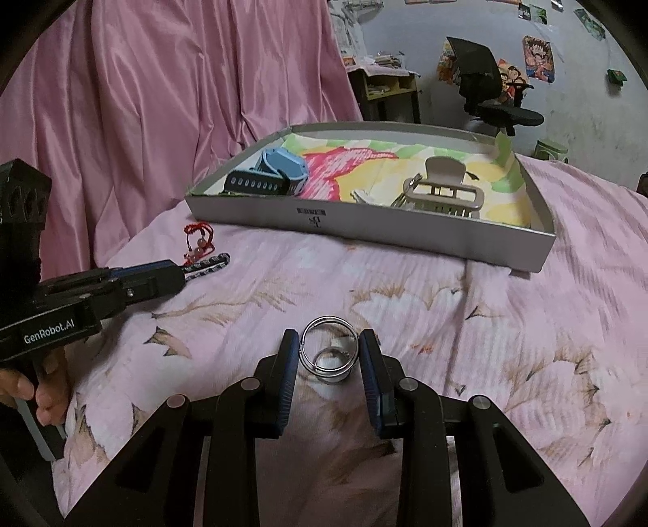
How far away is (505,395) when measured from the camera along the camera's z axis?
0.081m

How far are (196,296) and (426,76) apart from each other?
2111mm

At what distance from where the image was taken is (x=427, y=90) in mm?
1421

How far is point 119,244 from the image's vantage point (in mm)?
445

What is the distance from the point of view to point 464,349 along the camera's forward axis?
0.102 meters

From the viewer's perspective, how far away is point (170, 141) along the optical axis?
15.34 inches

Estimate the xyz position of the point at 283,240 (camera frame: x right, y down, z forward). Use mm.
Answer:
(-32, -25, 186)

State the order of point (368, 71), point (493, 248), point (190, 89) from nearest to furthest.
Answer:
point (493, 248) → point (190, 89) → point (368, 71)

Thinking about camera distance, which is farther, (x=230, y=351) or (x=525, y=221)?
(x=525, y=221)

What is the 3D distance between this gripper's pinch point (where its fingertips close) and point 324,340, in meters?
0.003

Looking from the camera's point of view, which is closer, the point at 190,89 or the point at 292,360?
the point at 292,360

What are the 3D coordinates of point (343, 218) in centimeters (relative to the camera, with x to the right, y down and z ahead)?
(1.2, -3.8, 17.3)

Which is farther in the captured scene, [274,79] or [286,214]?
[274,79]

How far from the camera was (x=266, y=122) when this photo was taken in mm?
731

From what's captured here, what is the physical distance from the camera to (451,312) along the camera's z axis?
125mm

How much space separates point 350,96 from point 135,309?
97.2cm

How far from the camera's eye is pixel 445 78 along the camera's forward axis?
1280mm

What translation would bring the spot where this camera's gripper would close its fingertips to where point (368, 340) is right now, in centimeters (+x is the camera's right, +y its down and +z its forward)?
(1.7, -0.7, -2.5)

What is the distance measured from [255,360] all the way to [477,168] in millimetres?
317

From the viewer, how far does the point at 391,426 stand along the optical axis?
0.062 m

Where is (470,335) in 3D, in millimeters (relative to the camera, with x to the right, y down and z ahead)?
(70, 30, 104)

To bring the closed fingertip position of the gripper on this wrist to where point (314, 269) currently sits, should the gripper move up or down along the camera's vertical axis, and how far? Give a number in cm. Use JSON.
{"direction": "up", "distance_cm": 3.9}

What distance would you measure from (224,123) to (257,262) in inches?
31.42

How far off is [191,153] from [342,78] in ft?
2.146

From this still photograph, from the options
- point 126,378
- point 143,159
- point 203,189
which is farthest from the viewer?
point 143,159

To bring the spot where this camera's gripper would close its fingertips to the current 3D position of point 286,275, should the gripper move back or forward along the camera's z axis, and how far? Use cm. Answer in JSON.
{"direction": "forward", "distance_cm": 2.7}

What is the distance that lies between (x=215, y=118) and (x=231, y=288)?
799 millimetres
